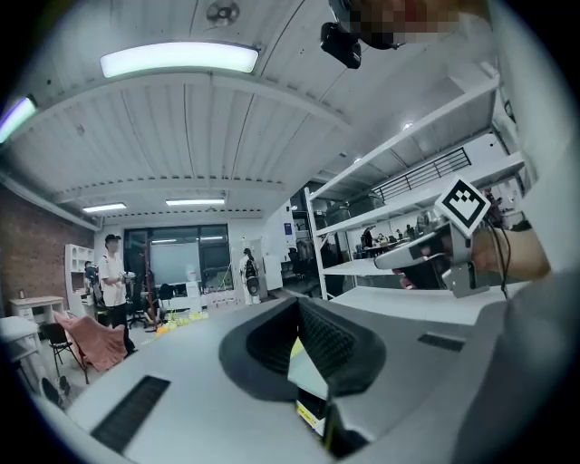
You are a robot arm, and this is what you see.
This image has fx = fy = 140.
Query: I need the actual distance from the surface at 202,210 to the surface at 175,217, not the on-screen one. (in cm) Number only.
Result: 88
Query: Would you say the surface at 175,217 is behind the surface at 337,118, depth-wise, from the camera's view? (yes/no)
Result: yes
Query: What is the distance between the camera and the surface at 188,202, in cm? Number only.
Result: 233
